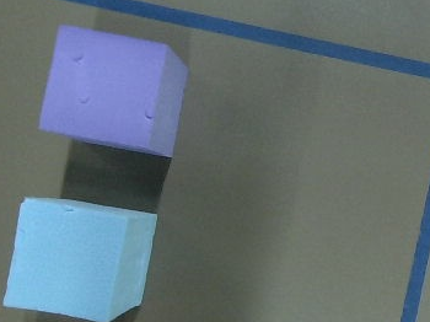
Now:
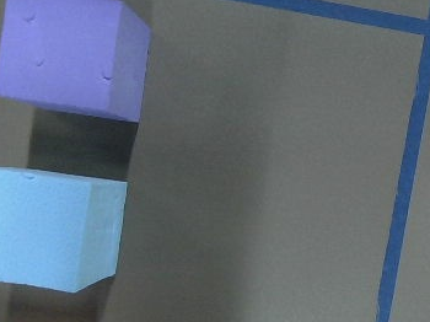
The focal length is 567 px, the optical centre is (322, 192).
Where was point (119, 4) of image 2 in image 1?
[164, 47]
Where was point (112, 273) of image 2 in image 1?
[138, 303]
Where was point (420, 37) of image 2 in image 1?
out of view
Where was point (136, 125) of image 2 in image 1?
[169, 160]
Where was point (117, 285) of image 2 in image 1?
[142, 315]
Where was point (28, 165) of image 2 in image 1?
[62, 196]
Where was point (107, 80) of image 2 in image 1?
[149, 119]
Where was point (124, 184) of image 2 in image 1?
[155, 217]
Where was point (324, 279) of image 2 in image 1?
[346, 317]
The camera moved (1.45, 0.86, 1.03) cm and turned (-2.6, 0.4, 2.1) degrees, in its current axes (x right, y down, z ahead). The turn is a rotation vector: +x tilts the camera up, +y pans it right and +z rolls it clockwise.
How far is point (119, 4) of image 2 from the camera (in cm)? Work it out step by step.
In image 1: (164, 47)
Lens distortion: small
Corrected for the turn = (164, 47) rotated by (2.6, -0.4, -2.1) degrees = (152, 25)
Disparity in x = 152 - 119 = 33 px
Pixels from centre = 152 - 322 = -170 px
Depth = (focal length × move right - pixels from centre × move ahead) / disparity = (567 × 1.45 - (-170) × 1.03) / 33 = (822.15 - (-175.1)) / 33 = 997.25 / 33 = 30.2 cm
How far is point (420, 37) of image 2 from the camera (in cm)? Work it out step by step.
In image 1: out of view, so can't triangulate
Depth ≈ 37.3 cm
